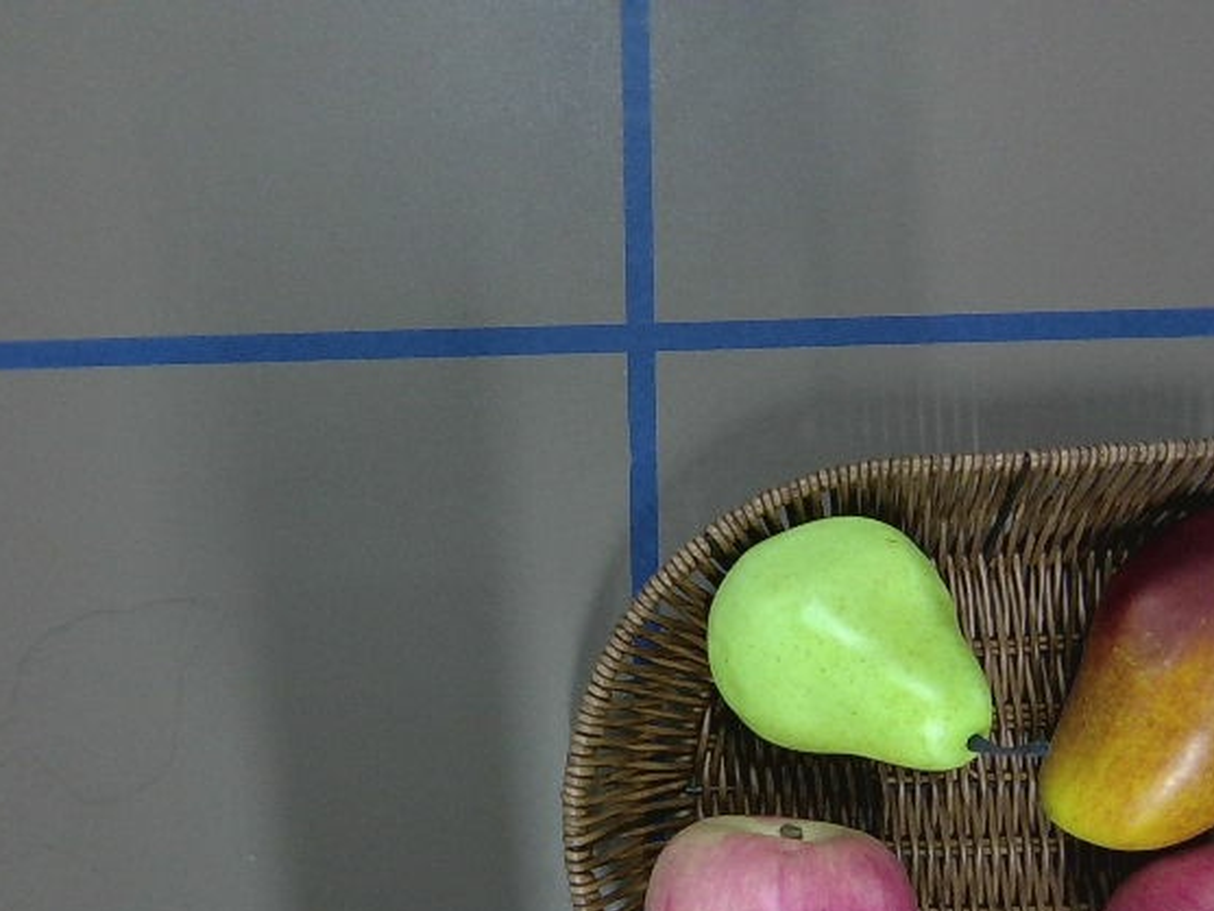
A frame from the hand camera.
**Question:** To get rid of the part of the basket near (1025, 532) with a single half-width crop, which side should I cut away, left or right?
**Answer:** Right

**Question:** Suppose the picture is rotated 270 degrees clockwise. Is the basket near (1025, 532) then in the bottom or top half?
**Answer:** Top

